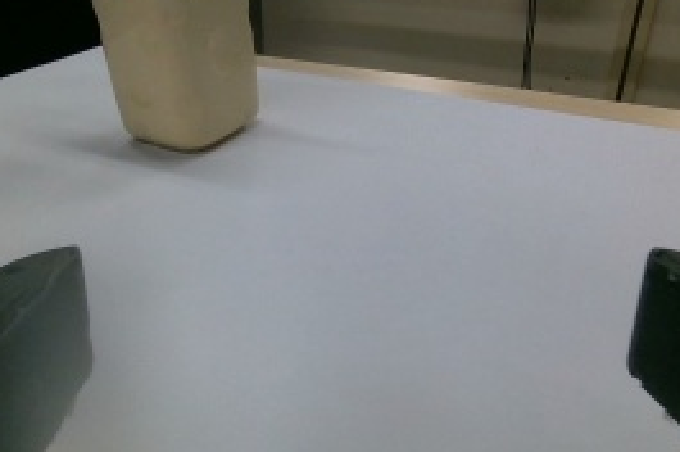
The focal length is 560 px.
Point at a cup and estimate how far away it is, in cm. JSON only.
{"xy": [178, 42], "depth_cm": 34.0}
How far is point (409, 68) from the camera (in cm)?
159.3
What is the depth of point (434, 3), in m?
1.468
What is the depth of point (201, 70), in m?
0.356
